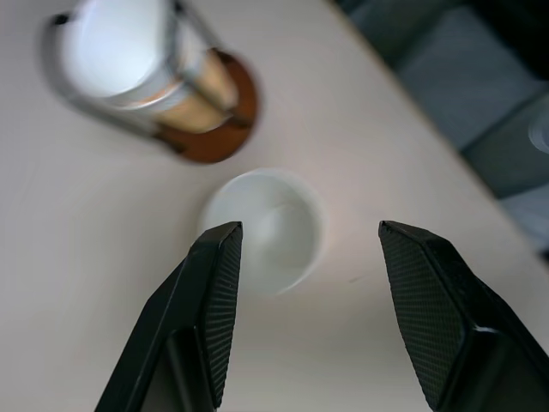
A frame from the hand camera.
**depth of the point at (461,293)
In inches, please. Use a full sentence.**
By my estimate, the point at (461,293) is 2.5 inches from the camera.

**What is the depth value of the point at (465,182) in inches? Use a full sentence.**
The camera is separated from the point at (465,182) by 10.0 inches.

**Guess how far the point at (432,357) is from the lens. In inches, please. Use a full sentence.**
The z-distance from the camera to the point at (432,357) is 2.8 inches.

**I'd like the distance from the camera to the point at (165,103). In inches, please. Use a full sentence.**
From the viewpoint of this photo, the point at (165,103) is 8.4 inches away.

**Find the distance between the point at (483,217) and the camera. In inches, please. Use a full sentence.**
From the viewpoint of this photo, the point at (483,217) is 9.8 inches away.

